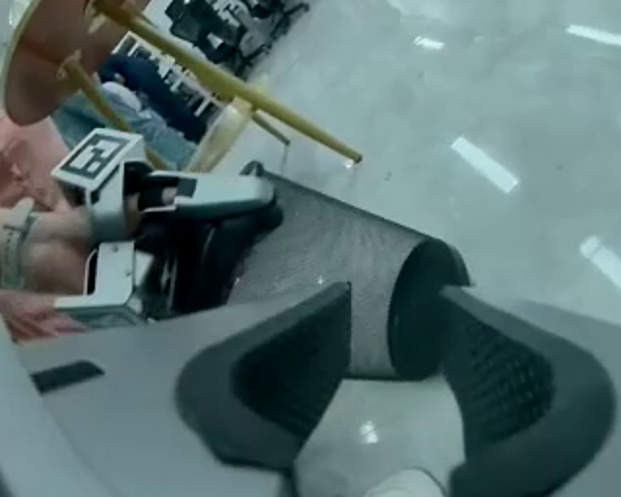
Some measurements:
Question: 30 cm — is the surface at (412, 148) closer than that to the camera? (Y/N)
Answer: N

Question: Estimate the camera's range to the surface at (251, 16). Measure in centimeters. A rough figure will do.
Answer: 278

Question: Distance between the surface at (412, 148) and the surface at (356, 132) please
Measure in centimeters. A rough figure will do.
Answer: 24

